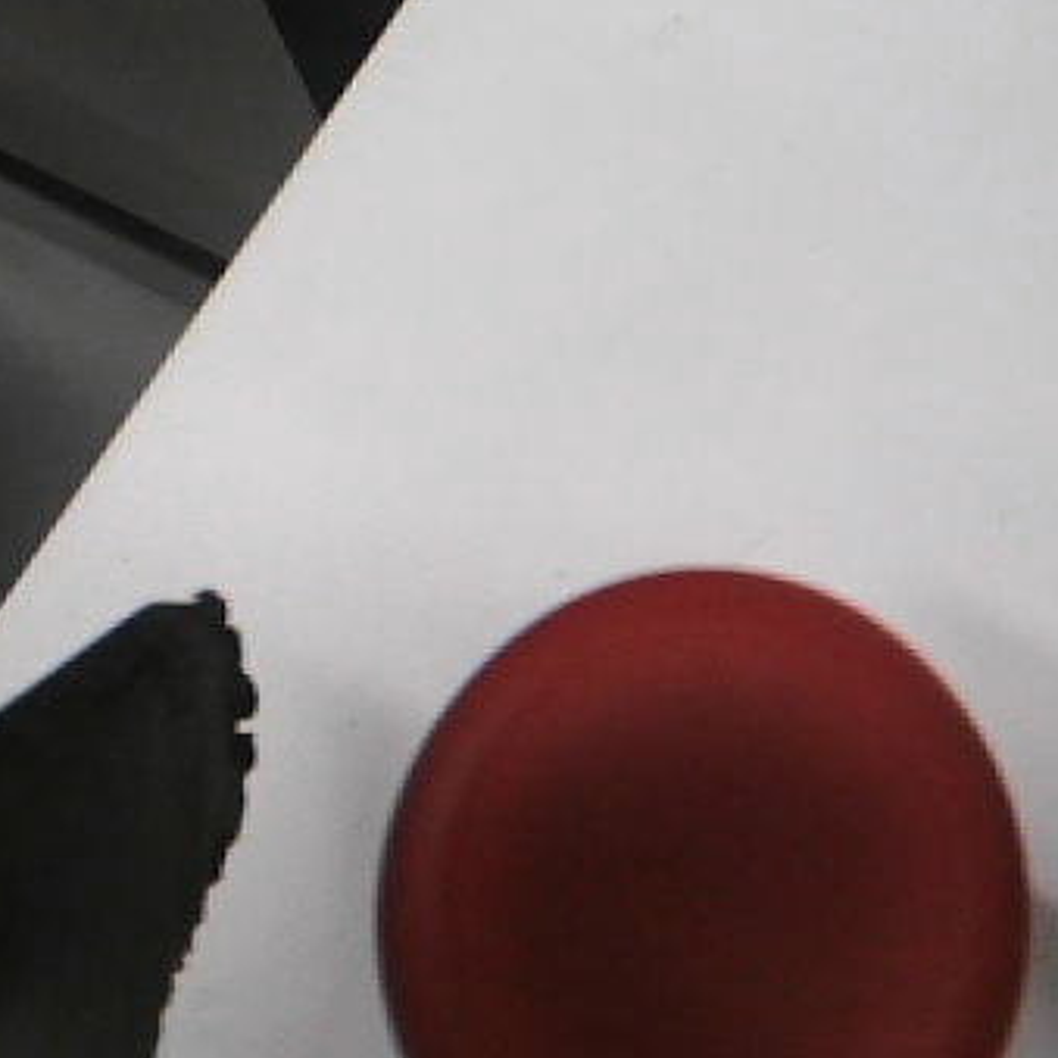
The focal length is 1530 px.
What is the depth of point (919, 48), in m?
0.200
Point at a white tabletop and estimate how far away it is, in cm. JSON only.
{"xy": [997, 223], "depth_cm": 19.0}
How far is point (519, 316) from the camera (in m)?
0.186
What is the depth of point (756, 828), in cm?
9.2
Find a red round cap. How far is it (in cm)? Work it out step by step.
Position in the image: (706, 859)
Edge pixels: (385, 862), (1025, 862)
Size in pixels = 1025 - 385 = 640 px
Actual size ~ 3.9 cm
Distance = focal length * actual size / size in pixels = 1530 * 3.9 / 640 = 9.3 cm
